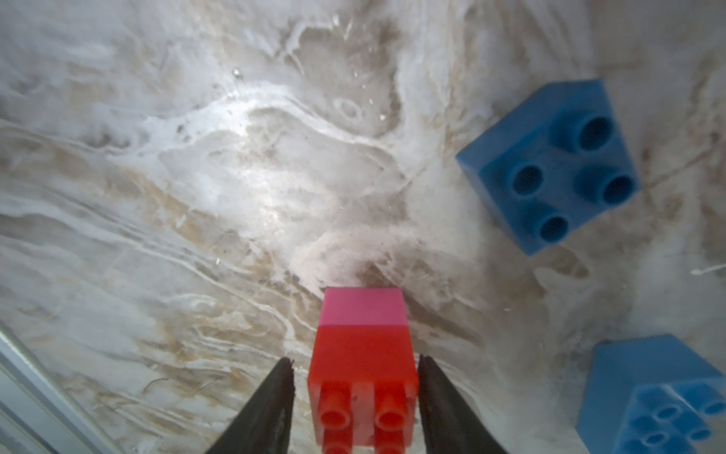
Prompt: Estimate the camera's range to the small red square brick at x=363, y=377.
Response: 7.5 cm

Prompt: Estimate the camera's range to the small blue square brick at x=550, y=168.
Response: 6.5 cm

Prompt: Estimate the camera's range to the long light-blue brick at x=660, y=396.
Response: 9.8 cm

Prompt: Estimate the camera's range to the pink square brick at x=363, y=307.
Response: 9.7 cm

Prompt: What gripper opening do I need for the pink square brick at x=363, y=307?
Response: 1.5 cm

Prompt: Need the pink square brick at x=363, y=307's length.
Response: 3.1 cm

